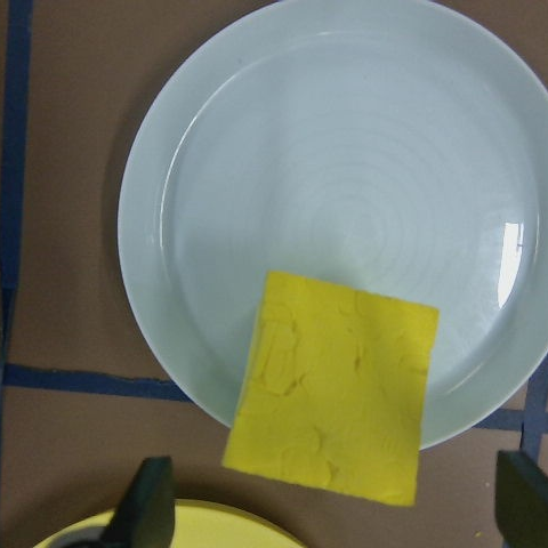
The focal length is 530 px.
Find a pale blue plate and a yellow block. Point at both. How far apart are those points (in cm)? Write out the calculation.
Pale blue plate: pixel (352, 217), depth ≈ 22.4 cm
Yellow block: pixel (332, 383), depth ≈ 16.6 cm
Difference in the image plane ≈ 6.0 cm
Depth difference = 22.4 − 16.6 = 5.8 cm
Distance = √(difference in the image plane² + depth difference²) = √(6.0² + 5.8²) = 8.3 cm
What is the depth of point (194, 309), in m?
0.226
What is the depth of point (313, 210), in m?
0.224
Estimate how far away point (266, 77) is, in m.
0.215
